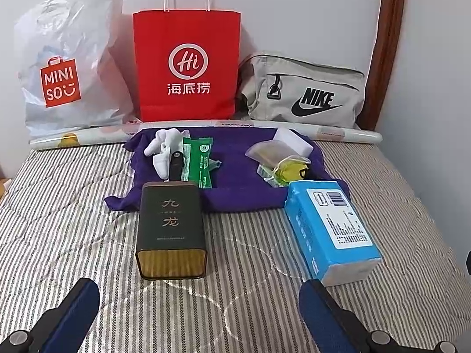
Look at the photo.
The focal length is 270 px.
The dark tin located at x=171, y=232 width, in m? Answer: Around 0.078 meters across.
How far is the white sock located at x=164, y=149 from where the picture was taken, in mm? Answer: 462 millimeters from the camera.
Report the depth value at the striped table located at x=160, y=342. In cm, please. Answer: Approximately 27.2 centimeters.
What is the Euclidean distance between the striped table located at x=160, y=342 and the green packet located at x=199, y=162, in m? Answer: That's roughly 0.297 meters.
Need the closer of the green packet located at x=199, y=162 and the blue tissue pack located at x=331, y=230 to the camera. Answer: I'd say the blue tissue pack.
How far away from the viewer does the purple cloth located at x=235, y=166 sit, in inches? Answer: I'd estimate 19.6 inches.
